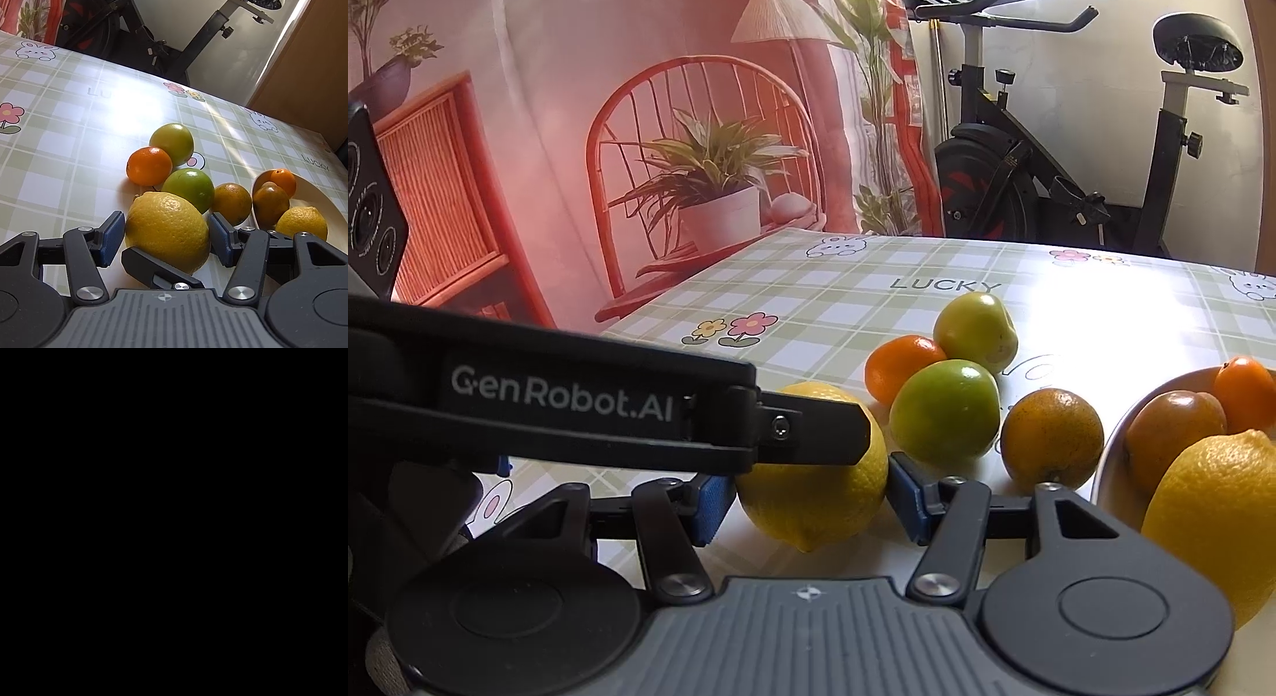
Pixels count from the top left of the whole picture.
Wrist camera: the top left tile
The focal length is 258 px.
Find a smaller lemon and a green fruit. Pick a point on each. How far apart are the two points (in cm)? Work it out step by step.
Smaller lemon: pixel (301, 222), depth ~ 20.6 cm
Green fruit: pixel (188, 189), depth ~ 21.0 cm
Offset in the image plane ~ 11.0 cm
Depth offset = 21.0 - 20.6 = 0.4 cm
Distance = sqrt(offset in the image plane**2 + depth offset**2) = sqrt(11.0**2 + 0.4**2) = 11.0 cm
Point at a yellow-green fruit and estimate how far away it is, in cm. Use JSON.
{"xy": [171, 139], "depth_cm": 25.4}
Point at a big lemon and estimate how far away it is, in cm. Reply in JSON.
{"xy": [167, 231], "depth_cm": 13.2}
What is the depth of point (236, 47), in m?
1.242
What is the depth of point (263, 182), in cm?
29.0
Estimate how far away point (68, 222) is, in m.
0.185
